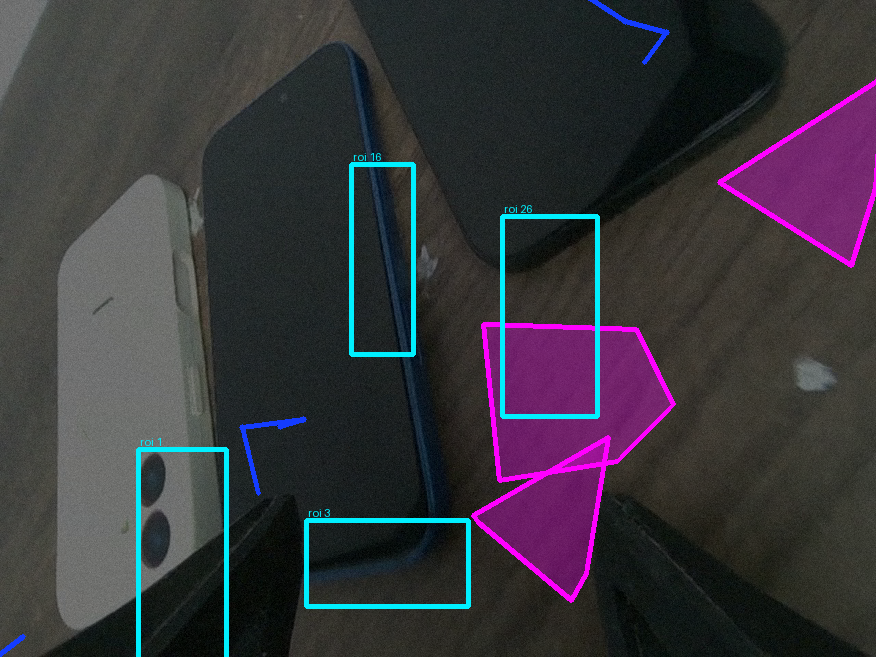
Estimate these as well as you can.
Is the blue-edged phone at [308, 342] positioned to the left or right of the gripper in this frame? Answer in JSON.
{"answer": "left"}
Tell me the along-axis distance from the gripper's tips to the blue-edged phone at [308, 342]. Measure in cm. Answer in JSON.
{"answer_cm": 5.8}
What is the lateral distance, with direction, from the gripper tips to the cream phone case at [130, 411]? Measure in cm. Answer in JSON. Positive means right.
{"right_cm": -10.5}
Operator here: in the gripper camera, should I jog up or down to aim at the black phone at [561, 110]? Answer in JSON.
{"answer": "up"}
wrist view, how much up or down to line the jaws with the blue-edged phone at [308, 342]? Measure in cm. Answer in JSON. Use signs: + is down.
{"down_cm": -0.9}
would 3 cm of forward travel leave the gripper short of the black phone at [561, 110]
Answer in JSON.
{"answer": true}
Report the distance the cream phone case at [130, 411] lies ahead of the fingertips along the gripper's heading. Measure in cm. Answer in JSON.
{"answer_cm": 7.8}
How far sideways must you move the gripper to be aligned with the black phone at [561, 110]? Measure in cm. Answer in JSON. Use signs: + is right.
{"right_cm": 2.5}
